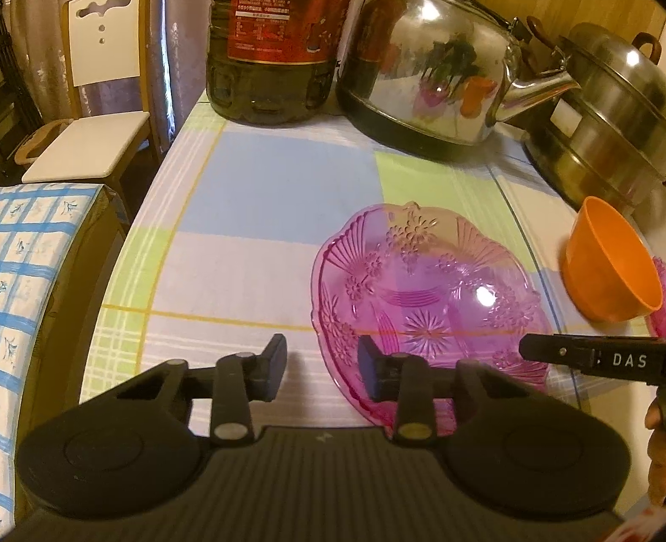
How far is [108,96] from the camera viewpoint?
1064 mm

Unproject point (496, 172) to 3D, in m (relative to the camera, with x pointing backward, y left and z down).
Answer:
(-0.381, -0.227, -0.135)

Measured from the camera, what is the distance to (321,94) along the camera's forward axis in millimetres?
339

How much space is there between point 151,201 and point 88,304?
1.951 ft

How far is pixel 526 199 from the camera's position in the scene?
0.362m

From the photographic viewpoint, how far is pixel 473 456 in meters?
0.050

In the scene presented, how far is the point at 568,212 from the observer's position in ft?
1.239

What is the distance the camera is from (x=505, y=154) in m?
0.424

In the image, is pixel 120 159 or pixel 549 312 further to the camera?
pixel 120 159

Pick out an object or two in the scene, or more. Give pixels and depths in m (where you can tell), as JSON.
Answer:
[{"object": "steel kettle", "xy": [433, 78], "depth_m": 0.289}, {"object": "table", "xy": [264, 234], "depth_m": 0.245}, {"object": "oil bottle", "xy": [268, 61], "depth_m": 0.266}, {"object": "pink glass plate", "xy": [425, 293]}, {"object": "steel steamer pot", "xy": [606, 116]}]

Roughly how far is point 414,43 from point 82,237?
2.449 feet

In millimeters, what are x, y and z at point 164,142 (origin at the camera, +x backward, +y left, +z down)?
(-1239, 789, -601)

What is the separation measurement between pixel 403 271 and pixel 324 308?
0.084 meters

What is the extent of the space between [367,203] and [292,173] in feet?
0.256

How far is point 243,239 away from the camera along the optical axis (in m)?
0.239

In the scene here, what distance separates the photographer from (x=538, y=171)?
1.388 feet

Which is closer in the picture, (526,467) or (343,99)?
(526,467)

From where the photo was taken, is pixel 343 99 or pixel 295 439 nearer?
pixel 295 439
